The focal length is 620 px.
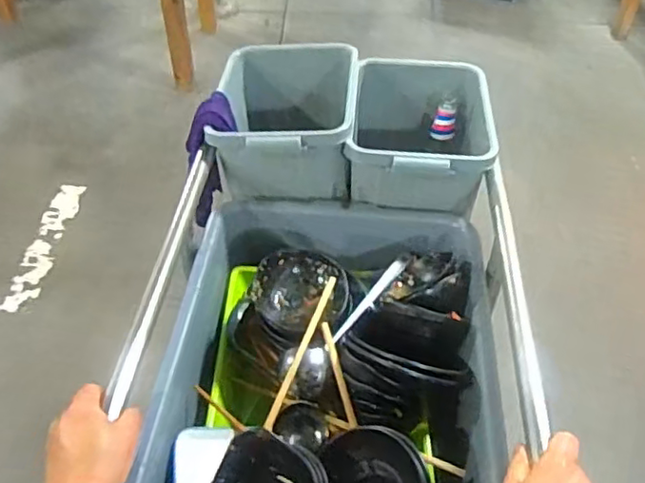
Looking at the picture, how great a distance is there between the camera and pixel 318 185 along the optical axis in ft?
2.979

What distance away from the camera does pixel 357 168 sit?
89.0 centimetres

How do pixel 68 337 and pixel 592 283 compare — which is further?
pixel 68 337

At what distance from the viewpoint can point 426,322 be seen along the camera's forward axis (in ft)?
2.491

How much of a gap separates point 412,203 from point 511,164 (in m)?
1.634

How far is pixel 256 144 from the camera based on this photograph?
0.853 meters

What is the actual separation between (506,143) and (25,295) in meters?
1.891

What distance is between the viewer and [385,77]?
104.1 centimetres

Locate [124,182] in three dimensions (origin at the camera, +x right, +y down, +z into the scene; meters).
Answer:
(-0.689, -0.207, 2.142)

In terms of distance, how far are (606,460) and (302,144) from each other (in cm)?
132.9

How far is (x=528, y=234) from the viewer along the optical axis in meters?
1.983

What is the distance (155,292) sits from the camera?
693 millimetres

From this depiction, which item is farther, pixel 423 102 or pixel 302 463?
pixel 423 102

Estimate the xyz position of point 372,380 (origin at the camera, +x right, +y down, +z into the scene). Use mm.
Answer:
(57, 159, 703)

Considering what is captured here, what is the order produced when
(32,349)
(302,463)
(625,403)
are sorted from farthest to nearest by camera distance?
(32,349)
(625,403)
(302,463)

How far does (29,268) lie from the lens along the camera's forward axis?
201.0 centimetres

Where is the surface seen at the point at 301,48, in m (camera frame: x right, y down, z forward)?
(-0.035, -0.319, 1.022)

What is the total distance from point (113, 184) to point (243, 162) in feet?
4.575

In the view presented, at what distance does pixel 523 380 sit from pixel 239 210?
0.466 m

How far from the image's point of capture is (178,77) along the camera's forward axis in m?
2.621

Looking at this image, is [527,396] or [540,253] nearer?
[527,396]

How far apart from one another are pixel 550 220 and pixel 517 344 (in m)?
1.522

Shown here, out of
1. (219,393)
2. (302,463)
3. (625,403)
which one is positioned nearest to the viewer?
(302,463)
